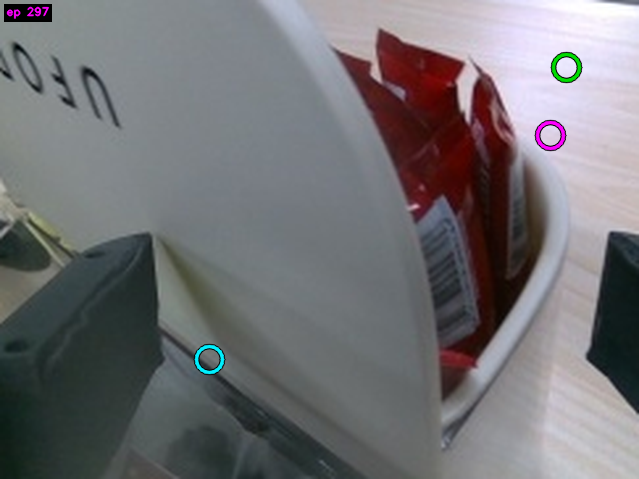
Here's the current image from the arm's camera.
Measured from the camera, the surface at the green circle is 36.6 centimeters away.
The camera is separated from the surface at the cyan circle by 10.9 centimeters.
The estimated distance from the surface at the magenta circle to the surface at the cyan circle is 27.9 centimeters.
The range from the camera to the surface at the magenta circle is 32.7 centimeters.
